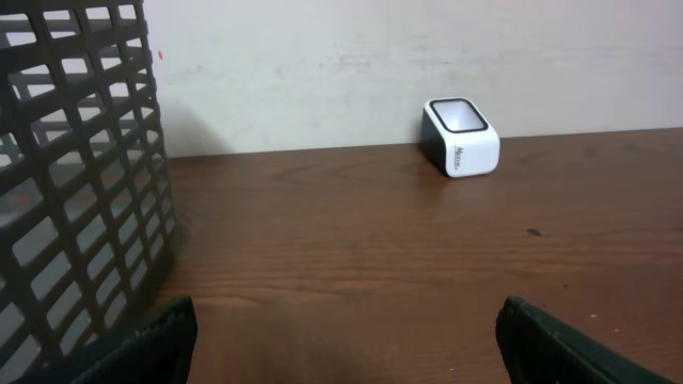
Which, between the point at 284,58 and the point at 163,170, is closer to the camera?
the point at 163,170

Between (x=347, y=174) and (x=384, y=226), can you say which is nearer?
(x=384, y=226)

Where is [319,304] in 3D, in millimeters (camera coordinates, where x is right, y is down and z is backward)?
(-22, 101, -312)

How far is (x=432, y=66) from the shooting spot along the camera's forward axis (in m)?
0.574

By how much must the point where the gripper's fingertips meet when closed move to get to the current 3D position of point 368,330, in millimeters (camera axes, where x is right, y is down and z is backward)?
(21, 81, -193)

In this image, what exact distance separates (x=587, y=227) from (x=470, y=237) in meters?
0.147

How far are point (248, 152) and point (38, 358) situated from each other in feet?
1.515

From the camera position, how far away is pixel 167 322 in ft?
0.276

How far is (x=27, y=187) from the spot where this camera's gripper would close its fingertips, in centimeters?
17.2

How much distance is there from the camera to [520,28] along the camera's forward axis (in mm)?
558

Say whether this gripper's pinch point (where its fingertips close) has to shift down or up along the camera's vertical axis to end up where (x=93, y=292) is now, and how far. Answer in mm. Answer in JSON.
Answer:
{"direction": "down", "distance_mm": 30}

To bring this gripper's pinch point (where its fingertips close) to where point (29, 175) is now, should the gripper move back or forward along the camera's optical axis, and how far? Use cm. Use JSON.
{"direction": "forward", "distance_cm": 7.1}

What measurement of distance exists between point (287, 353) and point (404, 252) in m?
0.162

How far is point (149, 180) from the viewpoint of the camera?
0.968 ft

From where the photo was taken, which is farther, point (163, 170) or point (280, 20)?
point (280, 20)

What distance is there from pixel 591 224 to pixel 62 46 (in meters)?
0.517

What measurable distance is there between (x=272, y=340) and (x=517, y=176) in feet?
1.390

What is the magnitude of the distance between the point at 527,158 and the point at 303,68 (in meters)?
0.397

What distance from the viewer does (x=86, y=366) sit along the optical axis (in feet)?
0.197

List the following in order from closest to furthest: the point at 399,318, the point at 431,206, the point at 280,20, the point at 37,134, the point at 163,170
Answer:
the point at 37,134, the point at 399,318, the point at 163,170, the point at 431,206, the point at 280,20

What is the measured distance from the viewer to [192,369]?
259 millimetres

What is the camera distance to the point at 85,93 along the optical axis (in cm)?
20.5

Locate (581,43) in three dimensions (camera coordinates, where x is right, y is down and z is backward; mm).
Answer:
(401, -253, -580)

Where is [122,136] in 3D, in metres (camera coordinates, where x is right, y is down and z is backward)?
(-0.160, -0.041, -0.248)

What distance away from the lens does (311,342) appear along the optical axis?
279 mm

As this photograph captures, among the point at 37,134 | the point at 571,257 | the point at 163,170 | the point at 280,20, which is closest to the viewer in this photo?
the point at 37,134

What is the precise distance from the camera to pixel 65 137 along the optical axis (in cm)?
19.0
